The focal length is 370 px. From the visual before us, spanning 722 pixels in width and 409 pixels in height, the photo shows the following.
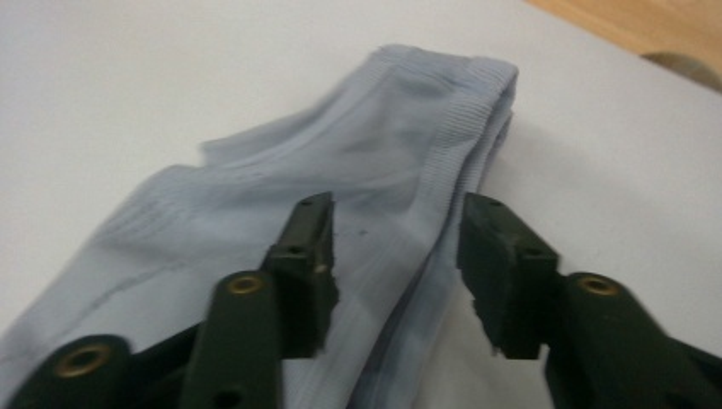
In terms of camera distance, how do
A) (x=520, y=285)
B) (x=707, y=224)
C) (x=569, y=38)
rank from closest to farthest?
(x=520, y=285)
(x=707, y=224)
(x=569, y=38)

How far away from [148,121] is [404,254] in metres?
0.149

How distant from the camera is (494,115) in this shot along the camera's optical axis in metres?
0.141

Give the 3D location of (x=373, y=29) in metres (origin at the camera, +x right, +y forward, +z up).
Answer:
(0.007, 0.198, 0.094)

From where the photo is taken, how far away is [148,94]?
0.195 m

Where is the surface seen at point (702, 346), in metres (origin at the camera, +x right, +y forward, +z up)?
(0.121, 0.130, -0.050)

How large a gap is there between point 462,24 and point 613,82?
0.079 m

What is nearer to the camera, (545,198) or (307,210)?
(307,210)

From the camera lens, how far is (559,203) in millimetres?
153

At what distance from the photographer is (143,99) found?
0.636 ft

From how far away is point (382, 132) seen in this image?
14.8cm

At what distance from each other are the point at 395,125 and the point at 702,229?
0.422 ft

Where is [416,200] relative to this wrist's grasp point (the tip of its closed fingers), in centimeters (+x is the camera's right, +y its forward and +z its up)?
(1.1, 1.7, 0.8)

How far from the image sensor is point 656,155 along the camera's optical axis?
15.8 centimetres

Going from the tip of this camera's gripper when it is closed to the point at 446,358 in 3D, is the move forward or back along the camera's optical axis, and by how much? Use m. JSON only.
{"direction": "forward", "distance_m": 0.019}

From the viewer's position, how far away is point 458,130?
0.130 meters

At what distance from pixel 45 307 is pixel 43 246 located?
0.033 m

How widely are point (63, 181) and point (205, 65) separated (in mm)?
90

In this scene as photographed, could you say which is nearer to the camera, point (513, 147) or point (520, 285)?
point (520, 285)

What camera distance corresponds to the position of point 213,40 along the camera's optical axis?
0.206 m

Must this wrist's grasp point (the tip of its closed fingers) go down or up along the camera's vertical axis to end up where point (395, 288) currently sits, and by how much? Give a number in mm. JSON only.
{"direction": "down", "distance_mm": 21}

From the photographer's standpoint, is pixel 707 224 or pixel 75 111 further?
pixel 75 111

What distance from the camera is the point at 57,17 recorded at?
0.742 ft

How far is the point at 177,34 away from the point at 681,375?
0.817 ft

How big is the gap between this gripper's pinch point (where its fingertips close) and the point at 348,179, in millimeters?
31

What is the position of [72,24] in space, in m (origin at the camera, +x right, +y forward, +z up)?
(-0.174, 0.223, 0.109)

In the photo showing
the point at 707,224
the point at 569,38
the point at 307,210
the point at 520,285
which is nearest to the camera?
the point at 520,285
